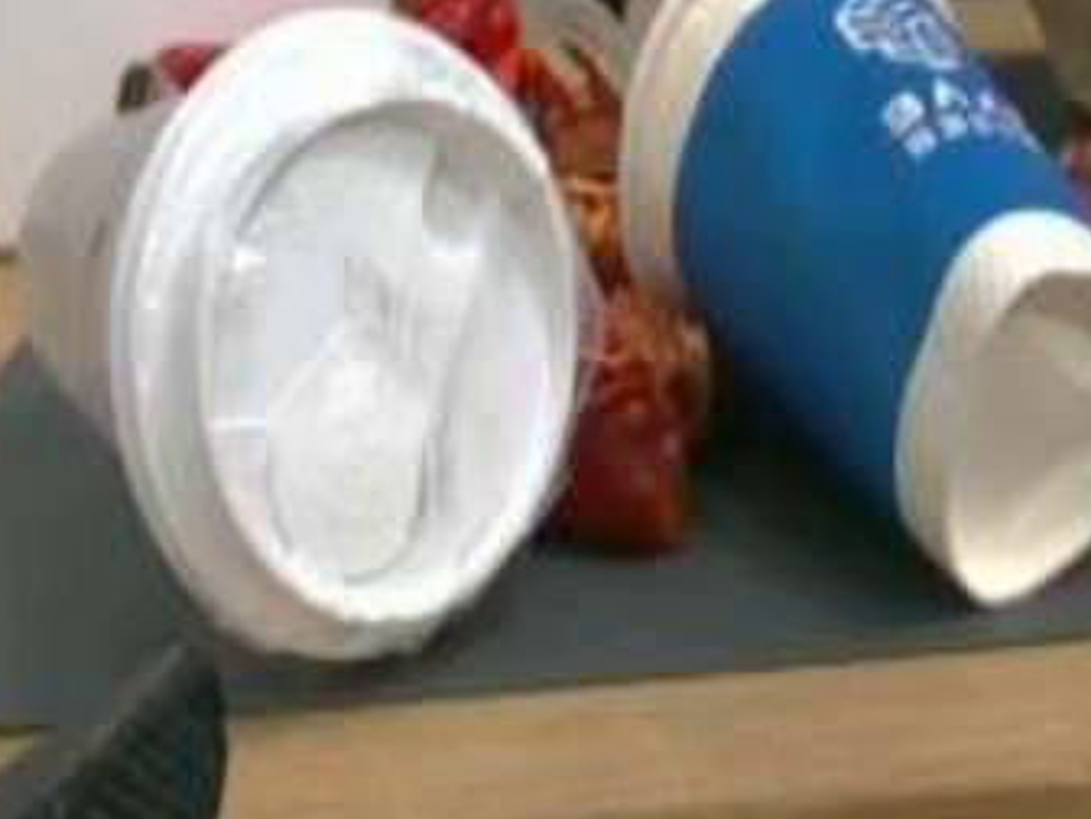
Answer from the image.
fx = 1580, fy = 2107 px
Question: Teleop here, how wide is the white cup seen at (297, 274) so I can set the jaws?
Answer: 7.9 cm

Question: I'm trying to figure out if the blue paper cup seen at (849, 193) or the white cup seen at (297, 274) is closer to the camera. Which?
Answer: the white cup

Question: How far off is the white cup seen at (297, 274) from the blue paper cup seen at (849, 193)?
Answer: 10.2 cm

